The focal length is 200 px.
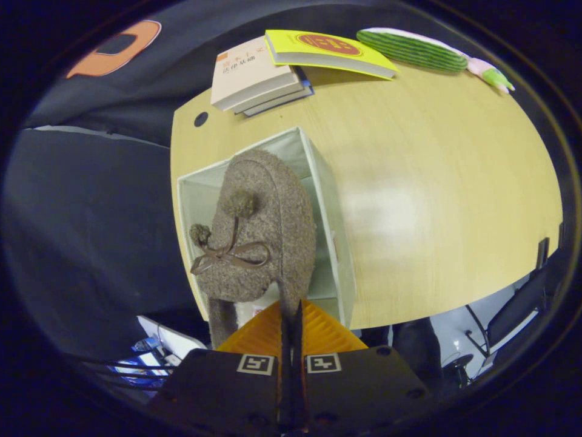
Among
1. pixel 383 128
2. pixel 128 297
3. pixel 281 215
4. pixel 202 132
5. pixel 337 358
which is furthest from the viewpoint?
pixel 128 297

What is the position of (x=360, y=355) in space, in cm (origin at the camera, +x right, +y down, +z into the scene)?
(2.9, 6.6, 6.0)

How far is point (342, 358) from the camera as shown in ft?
0.197

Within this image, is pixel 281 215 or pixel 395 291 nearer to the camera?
pixel 281 215

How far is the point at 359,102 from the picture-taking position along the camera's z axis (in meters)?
0.328

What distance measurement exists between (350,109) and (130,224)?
87.7 cm

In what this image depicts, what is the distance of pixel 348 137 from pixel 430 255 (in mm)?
287

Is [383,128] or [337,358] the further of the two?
[383,128]

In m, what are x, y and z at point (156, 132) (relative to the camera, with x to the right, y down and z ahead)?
(-0.597, -0.451, 0.654)

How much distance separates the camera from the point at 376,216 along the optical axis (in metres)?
0.319

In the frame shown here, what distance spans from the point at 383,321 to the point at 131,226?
3.004ft

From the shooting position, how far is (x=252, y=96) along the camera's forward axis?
1.007 feet

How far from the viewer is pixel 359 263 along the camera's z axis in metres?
0.328

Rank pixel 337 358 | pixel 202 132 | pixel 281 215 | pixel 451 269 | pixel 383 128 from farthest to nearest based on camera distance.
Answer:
pixel 202 132 → pixel 383 128 → pixel 451 269 → pixel 281 215 → pixel 337 358

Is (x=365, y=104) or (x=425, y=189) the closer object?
(x=425, y=189)

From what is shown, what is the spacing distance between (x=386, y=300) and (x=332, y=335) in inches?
10.90

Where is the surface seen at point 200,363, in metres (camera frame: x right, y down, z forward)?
(-0.037, 0.067, 0.053)

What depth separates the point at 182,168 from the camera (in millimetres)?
486

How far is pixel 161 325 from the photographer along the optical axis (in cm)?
53.9

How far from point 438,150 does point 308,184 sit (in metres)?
0.263

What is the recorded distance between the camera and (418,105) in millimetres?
281

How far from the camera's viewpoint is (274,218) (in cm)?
12.9

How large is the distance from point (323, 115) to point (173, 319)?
1.110m
